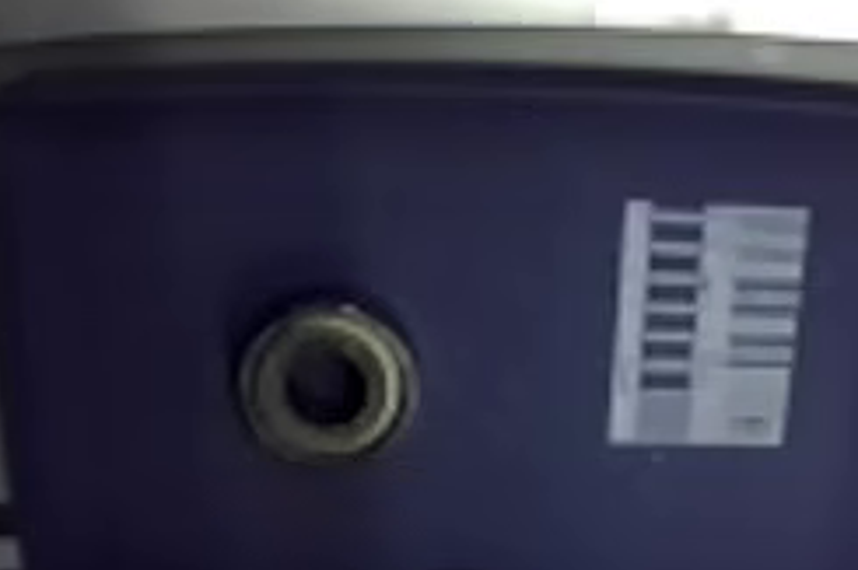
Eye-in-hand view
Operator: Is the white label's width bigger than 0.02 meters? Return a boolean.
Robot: True
